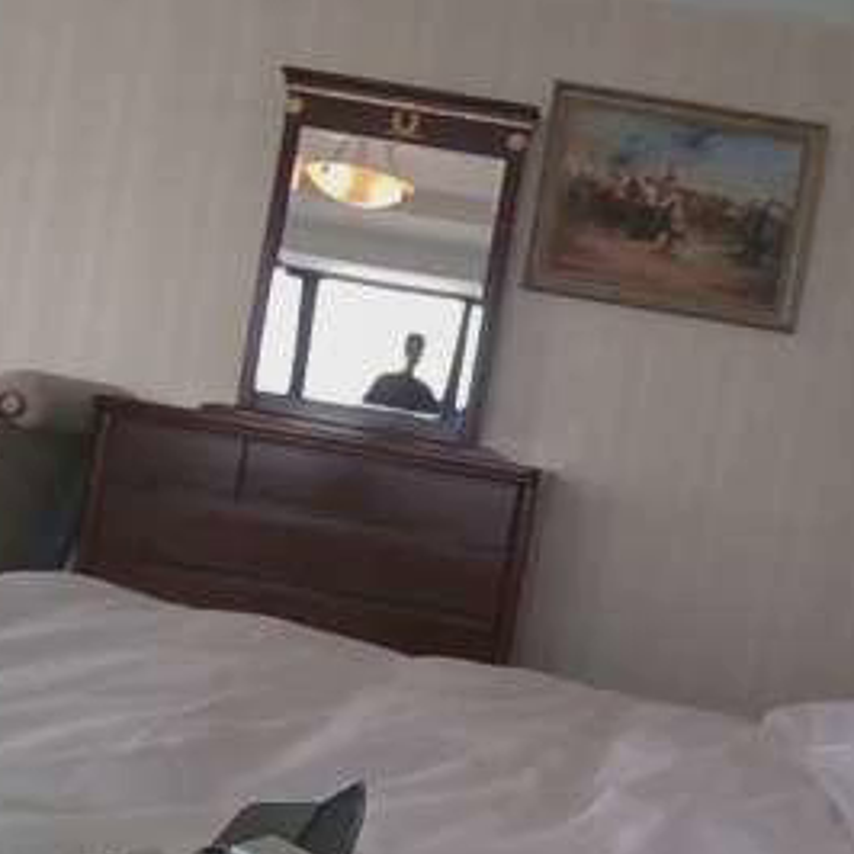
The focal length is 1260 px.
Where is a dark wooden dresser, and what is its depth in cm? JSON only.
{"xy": [386, 540], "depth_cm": 322.3}
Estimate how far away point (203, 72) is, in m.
3.674
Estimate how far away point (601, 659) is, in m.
3.729
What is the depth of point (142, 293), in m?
3.703
